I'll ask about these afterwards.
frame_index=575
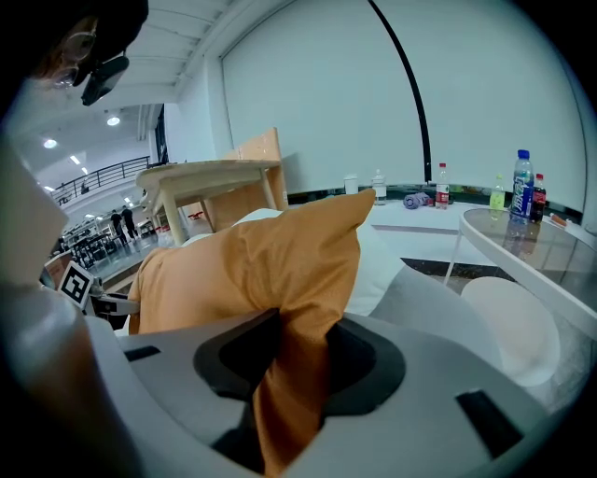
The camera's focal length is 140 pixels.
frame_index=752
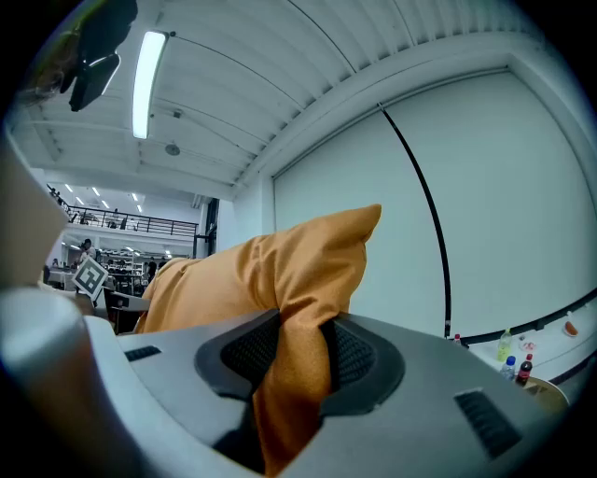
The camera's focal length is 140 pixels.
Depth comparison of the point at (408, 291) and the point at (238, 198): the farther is the point at (238, 198).
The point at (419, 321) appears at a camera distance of 734 millimeters.
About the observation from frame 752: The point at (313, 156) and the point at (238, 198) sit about 1781 millimeters from each other.
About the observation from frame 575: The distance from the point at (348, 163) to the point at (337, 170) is 87 millimeters.
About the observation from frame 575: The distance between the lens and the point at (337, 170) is 926 millimeters.
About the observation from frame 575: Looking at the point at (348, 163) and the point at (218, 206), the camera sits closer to the point at (348, 163).
